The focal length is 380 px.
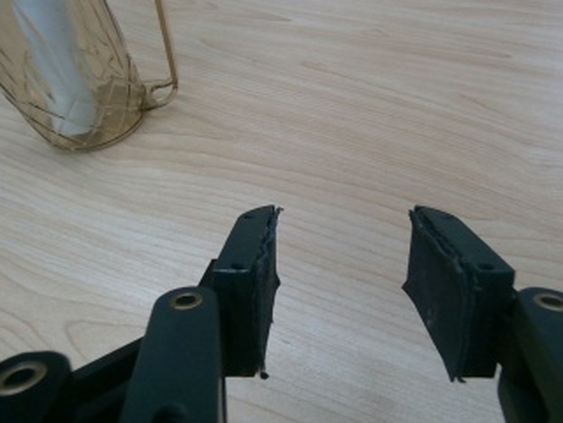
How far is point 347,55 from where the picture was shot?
0.933ft

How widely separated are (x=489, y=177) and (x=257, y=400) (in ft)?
0.539

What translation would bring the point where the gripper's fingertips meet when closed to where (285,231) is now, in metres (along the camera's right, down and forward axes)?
(-0.015, 0.004, 0.086)

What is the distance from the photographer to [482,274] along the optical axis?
66 mm

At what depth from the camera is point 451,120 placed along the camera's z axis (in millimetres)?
232

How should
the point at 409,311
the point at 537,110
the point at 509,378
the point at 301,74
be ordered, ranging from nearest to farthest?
the point at 509,378 → the point at 409,311 → the point at 537,110 → the point at 301,74

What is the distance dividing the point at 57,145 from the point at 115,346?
14.2cm

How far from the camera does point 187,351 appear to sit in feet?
0.191

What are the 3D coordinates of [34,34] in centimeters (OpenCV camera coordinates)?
(-11.8, -8.5, 19.2)

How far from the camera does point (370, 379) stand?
15.1 cm

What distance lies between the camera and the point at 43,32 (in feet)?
0.634

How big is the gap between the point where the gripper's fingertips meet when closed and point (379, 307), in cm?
7.3

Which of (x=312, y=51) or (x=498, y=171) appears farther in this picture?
(x=312, y=51)

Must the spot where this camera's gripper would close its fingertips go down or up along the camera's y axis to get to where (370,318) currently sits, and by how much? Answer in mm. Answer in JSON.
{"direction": "down", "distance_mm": 40}

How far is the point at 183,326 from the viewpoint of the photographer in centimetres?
6.4

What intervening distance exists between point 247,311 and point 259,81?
0.751 feet

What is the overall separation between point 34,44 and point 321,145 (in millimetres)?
155

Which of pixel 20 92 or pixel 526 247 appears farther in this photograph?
pixel 20 92

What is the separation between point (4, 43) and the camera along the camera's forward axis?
0.191m

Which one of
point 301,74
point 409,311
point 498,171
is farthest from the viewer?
point 301,74

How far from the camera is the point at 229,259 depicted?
7.9cm

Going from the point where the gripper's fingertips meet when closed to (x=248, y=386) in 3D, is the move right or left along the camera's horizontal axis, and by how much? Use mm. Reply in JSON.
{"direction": "left", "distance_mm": 30}

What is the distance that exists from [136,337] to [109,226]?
0.068 meters

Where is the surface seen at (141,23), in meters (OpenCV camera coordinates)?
(-0.121, -0.163, 0.341)

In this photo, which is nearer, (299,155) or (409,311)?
(409,311)

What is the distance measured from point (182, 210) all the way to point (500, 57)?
0.246 metres

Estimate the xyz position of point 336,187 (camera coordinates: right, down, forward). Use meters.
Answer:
(0.031, -0.013, 0.211)
